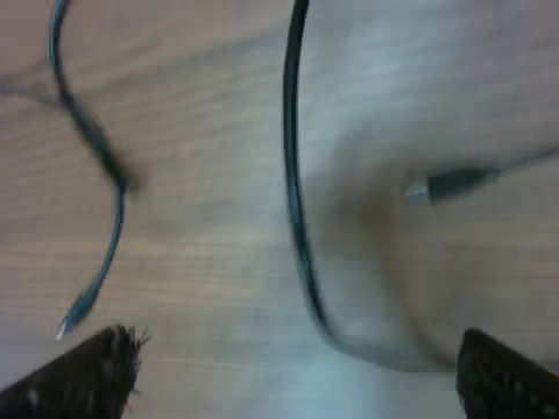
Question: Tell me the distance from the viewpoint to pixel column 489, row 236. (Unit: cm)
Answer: 20.3

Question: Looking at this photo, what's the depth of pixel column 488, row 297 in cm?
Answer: 20.9

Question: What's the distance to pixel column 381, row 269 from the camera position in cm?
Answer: 22.1

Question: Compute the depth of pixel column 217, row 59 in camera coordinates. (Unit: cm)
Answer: 22.0

